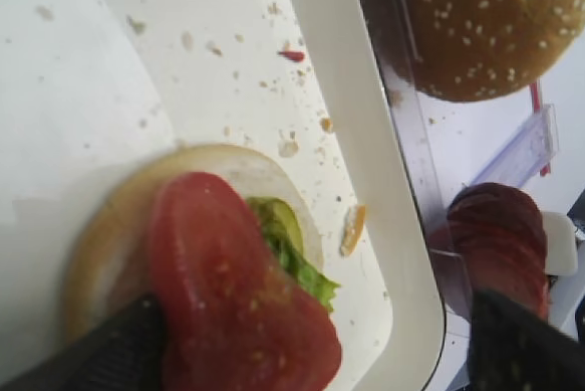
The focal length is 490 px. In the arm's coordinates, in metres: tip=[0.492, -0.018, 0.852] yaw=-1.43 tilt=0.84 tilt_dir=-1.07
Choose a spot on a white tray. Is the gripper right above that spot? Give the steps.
White tray: at (97, 98)
Where the gripper would land: (273, 311)
Gap right in the image ~ -0.026 m
Gap up in the image ~ 0.057 m
Image right, in the arm's axes = (cos(yaw), sin(yaw)) = (cos(-1.43), sin(-1.43)) = (0.140, -0.990)
Image up, in the arm's axes = (-sin(yaw), cos(yaw)) = (0.990, 0.140)
Move = gap right * image right + gap up * image up = -0.026 * (0.140, -0.990) + 0.057 * (0.990, 0.140) = (0.053, 0.034) m
New position = tip + move = (0.492, -0.018) + (0.053, 0.034) = (0.545, 0.016) m
Distance to move = sqrt(0.053**2 + 0.034**2) = 0.063 m
Lined up (within 0.02 m)? 0.063 >= 0.02, so no
